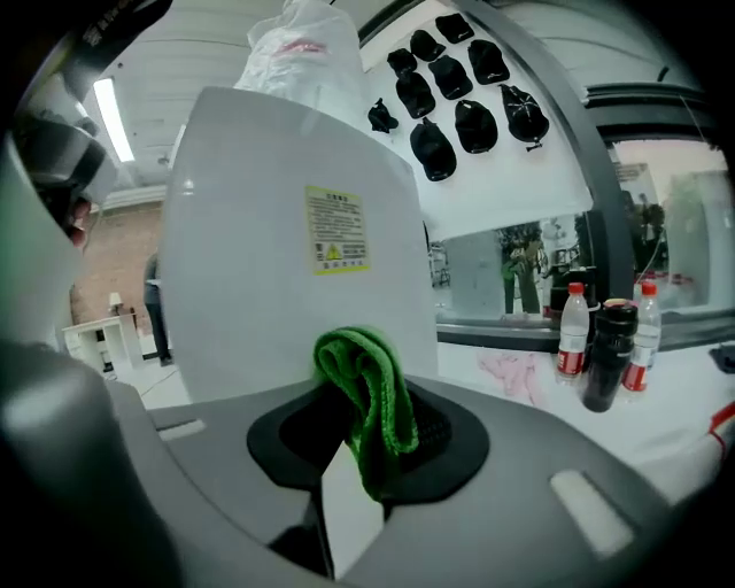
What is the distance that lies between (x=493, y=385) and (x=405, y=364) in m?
0.309

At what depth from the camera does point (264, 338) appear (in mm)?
88

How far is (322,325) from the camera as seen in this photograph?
11.6 cm

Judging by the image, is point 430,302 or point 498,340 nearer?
point 430,302

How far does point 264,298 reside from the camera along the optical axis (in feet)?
0.296

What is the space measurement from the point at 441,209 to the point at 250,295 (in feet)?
2.224

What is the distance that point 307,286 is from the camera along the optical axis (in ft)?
0.360

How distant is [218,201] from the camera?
0.071 m

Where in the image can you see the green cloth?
[365, 396]

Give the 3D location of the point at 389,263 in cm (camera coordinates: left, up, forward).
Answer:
(-2.1, 2.7, 17.4)

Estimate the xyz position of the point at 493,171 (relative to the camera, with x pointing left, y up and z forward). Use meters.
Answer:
(-0.402, 0.384, 0.426)

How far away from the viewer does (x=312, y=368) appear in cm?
11.0

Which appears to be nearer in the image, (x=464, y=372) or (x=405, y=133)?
(x=464, y=372)

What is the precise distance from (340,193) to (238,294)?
0.355ft

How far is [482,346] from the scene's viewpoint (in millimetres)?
481

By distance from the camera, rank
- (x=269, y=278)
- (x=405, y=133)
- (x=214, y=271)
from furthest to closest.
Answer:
1. (x=405, y=133)
2. (x=269, y=278)
3. (x=214, y=271)

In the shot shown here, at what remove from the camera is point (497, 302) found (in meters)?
0.561

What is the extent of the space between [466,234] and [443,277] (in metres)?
0.200
